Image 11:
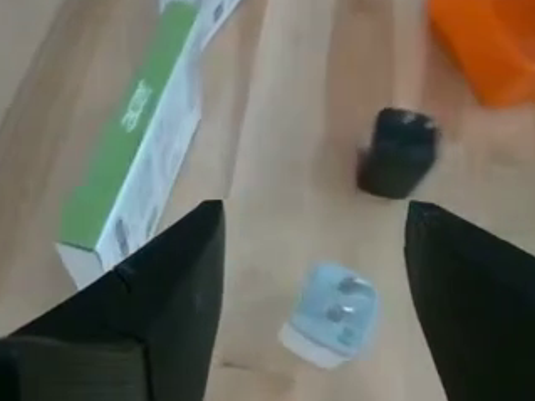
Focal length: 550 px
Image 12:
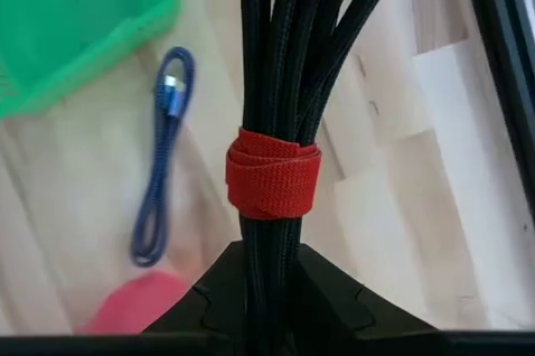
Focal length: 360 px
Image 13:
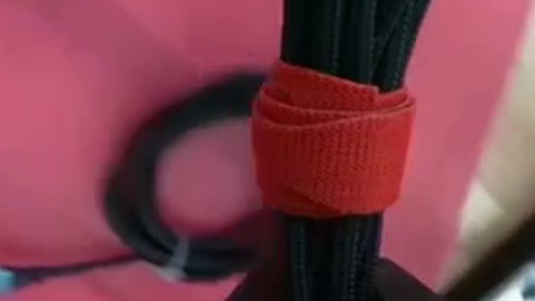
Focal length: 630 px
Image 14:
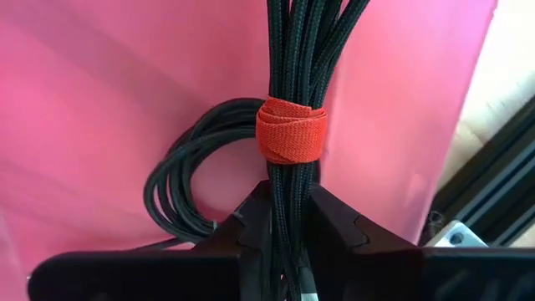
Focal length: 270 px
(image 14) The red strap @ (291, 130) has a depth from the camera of 0.08 m.
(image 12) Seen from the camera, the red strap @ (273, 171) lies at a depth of 0.08 m.
